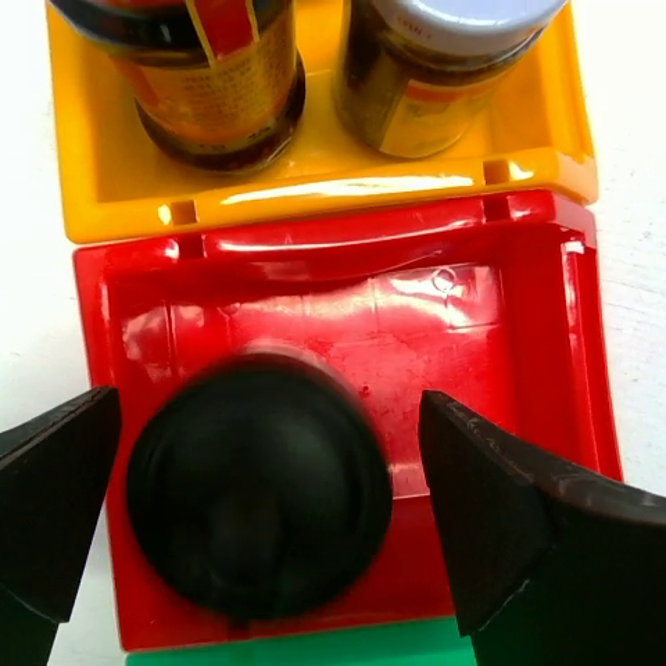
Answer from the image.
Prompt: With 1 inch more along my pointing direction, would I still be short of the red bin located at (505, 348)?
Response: yes

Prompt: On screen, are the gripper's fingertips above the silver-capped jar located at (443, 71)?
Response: no

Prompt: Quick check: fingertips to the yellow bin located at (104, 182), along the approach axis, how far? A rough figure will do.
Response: about 2 inches

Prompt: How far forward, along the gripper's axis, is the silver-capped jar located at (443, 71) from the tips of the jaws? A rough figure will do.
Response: about 3 inches

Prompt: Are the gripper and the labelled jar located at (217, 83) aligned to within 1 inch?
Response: no

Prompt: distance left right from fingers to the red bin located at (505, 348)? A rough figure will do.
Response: right: 4 inches

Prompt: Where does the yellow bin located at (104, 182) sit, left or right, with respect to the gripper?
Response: left

